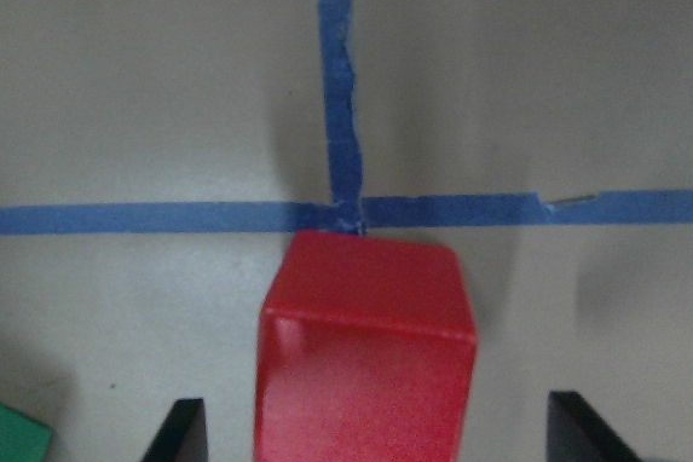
What is the fingertip distance to the red block? Use m. Round it.
0.05 metres.
